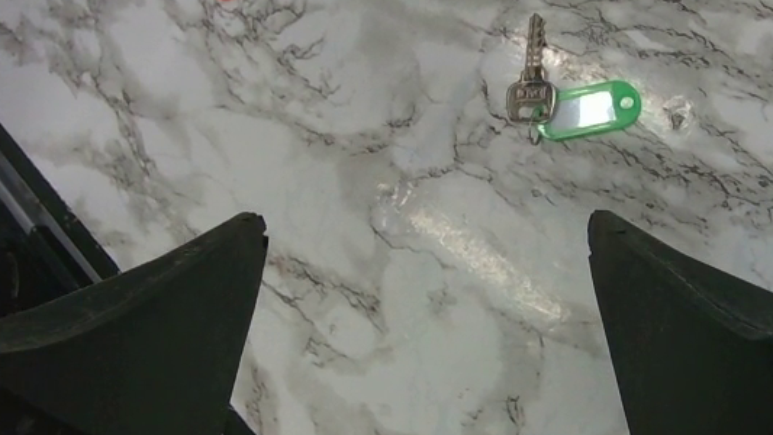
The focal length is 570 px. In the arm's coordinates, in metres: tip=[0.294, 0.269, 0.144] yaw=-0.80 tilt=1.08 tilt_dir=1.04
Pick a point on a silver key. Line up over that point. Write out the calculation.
Silver key: at (531, 96)
Going straight down, the gripper lands at: (557, 226)
Gap right in the image ≈ -0.009 m
Gap up in the image ≈ 0.062 m
Image right, in the arm's axes = (cos(yaw), sin(yaw)) = (cos(-0.80), sin(-0.80)) = (0.697, -0.717)
Image up, in the arm's axes = (-sin(yaw), cos(yaw)) = (0.717, 0.697)
Move = gap right · image right + gap up · image up = -0.009 · (0.697, -0.717) + 0.062 · (0.717, 0.697) = (0.038, 0.050) m
Goal = tip + move = (0.294, 0.269) + (0.038, 0.050) = (0.332, 0.319) m
Length of the move = √(0.038² + 0.050²) = 0.063 m
Lined up already (within 0.02 m)? 0.063 ≥ 0.02, so no
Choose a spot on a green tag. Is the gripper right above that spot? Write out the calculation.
Green tag: at (608, 106)
Going straight down, the gripper lands at: (557, 226)
Gap right in the image ≈ 0.026 m
Gap up in the image ≈ 0.053 m
Image right, in the arm's axes = (cos(yaw), sin(yaw)) = (cos(-0.80), sin(-0.80)) = (0.697, -0.717)
Image up, in the arm's axes = (-sin(yaw), cos(yaw)) = (0.717, 0.697)
Move = gap right · image right + gap up · image up = 0.026 · (0.697, -0.717) + 0.053 · (0.717, 0.697) = (0.056, 0.018) m
Goal = tip + move = (0.294, 0.269) + (0.056, 0.018) = (0.350, 0.287) m
Length of the move = √(0.056² + 0.018²) = 0.059 m
Lined up (within 0.02 m)? 0.059 ≥ 0.02, so no
